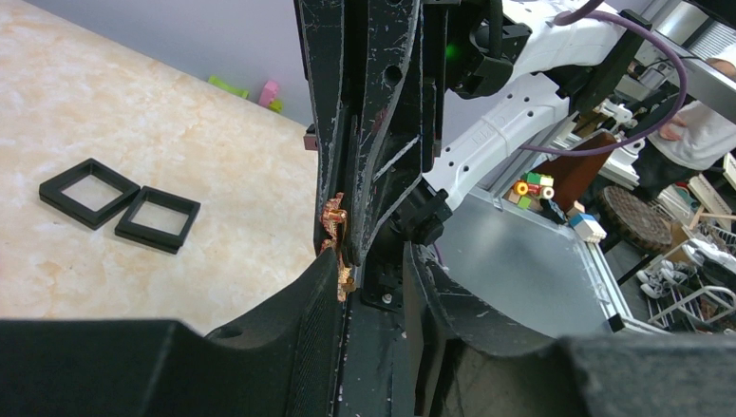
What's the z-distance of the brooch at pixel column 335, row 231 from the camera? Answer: 0.164 metres.
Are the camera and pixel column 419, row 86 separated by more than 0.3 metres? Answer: No.
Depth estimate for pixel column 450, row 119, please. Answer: 0.812 metres.
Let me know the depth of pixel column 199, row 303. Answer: 0.449 metres.
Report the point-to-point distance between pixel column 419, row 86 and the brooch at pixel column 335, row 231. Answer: 0.084 metres.
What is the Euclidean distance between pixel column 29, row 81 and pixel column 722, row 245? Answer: 3.575 metres.
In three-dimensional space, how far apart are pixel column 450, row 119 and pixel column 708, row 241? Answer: 2.815 metres.
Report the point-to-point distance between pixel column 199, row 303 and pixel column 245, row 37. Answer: 0.508 metres.
